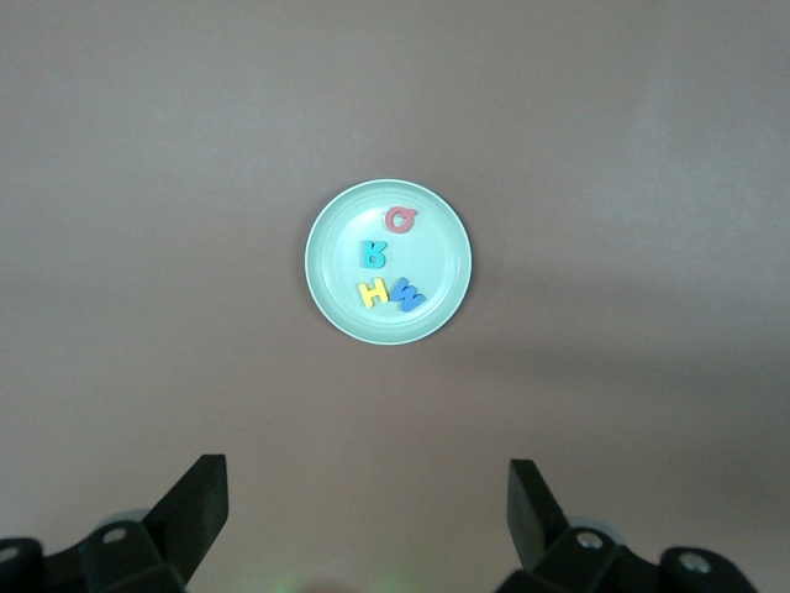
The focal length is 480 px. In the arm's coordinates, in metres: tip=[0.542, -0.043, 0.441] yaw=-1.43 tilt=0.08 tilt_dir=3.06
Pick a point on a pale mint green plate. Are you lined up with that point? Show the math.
Pale mint green plate: pixel (432, 253)
Going straight down, the gripper lands at: (396, 294)
Offset right in the picture ≈ 0.045 m
Offset up in the picture ≈ 0.049 m
Picture right, in the arm's axes = (cos(yaw), sin(yaw)) = (cos(-1.43), sin(-1.43)) = (0.140, -0.990)
Picture up, in the arm's axes = (-sin(yaw), cos(yaw)) = (0.990, 0.140)
Move = offset right · picture right + offset up · picture up = 0.045 · (0.140, -0.990) + 0.049 · (0.990, 0.140) = (0.055, -0.038) m
Goal = tip + move = (0.542, -0.043) + (0.055, -0.038) = (0.597, -0.081) m
Length of the move = √(0.055² + (-0.038)²) = 0.067 m
Lined up (within 0.02 m)? 0.067 ≥ 0.02, so no
